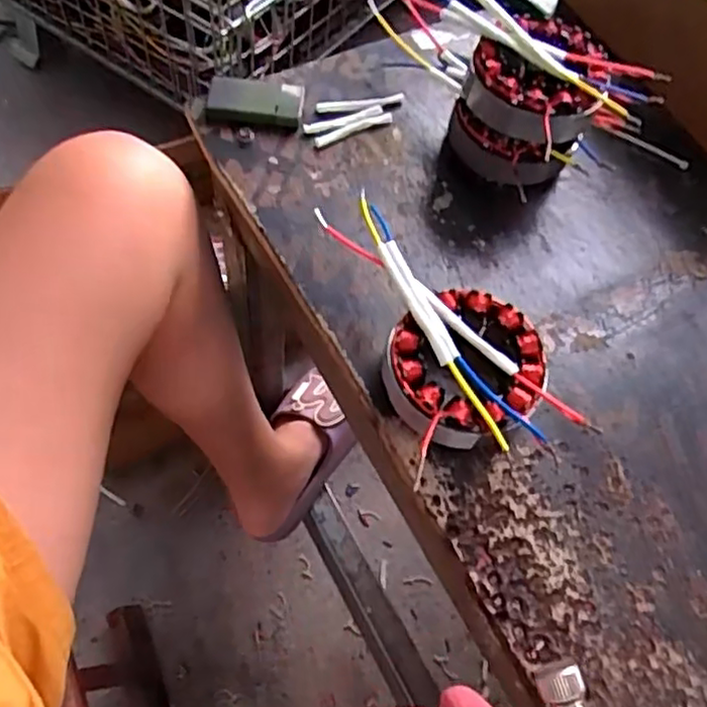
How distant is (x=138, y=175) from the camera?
1.452 ft

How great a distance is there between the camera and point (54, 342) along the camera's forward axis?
1.508 feet

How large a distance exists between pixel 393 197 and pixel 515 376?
0.535 feet

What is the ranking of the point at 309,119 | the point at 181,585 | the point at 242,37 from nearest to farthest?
1. the point at 309,119
2. the point at 181,585
3. the point at 242,37

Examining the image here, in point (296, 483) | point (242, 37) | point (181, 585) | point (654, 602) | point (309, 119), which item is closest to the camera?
point (654, 602)

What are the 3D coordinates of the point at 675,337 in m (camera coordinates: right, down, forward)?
(0.202, -0.010, 0.443)

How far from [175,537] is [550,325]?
64.3cm

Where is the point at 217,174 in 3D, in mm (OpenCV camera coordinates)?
(-95, -125, 476)

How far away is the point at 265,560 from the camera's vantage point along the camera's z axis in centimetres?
89.2

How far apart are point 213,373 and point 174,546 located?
43.6 centimetres

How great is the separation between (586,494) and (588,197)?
0.701 ft

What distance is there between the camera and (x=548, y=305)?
17.42 inches

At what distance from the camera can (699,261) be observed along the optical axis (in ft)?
1.55

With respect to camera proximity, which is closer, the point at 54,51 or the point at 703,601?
the point at 703,601

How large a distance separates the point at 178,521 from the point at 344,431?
30.3cm

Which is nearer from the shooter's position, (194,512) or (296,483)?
(296,483)

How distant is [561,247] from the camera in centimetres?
46.4

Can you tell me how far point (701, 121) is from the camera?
49.5 cm

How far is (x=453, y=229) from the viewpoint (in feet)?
1.52

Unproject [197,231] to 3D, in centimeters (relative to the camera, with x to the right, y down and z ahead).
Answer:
(-11.0, -8.5, 47.8)

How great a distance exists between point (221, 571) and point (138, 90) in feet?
2.67

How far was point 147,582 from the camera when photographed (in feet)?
2.84

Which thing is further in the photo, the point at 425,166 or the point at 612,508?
the point at 425,166
